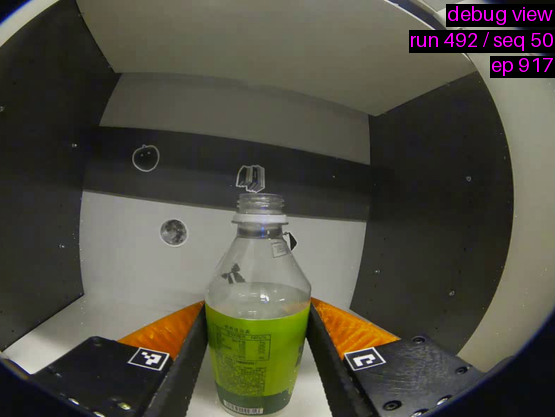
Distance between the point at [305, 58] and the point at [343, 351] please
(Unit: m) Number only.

0.325

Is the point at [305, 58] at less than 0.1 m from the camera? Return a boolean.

False

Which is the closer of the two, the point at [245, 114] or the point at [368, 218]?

point at [245, 114]

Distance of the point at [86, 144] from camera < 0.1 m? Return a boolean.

False

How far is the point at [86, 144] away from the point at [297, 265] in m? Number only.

0.317

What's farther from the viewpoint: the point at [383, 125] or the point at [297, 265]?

point at [383, 125]

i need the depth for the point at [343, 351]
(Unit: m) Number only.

0.080

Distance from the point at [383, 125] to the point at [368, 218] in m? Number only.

0.189

